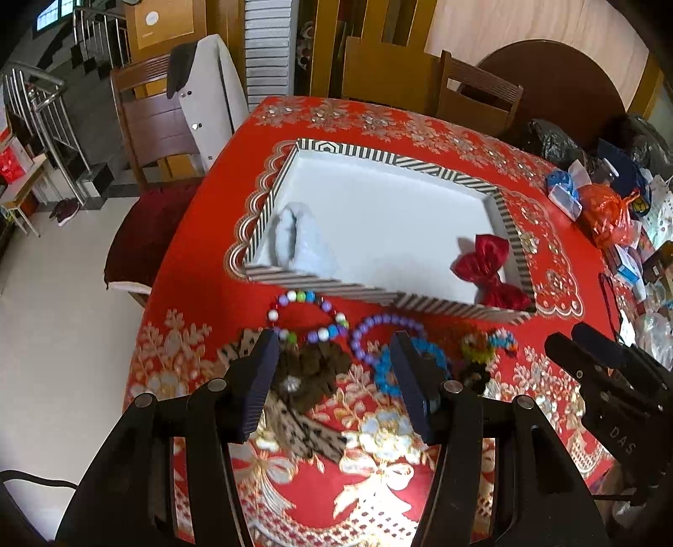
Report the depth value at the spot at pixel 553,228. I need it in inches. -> 15.2 in
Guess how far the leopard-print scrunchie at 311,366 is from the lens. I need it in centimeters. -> 20.6 cm
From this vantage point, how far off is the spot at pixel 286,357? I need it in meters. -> 0.206 m
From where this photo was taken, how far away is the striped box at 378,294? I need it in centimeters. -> 23.4 cm
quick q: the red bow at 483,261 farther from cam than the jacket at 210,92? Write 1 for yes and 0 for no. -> 0
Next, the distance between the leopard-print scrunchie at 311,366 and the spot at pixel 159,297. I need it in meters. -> 0.181 m
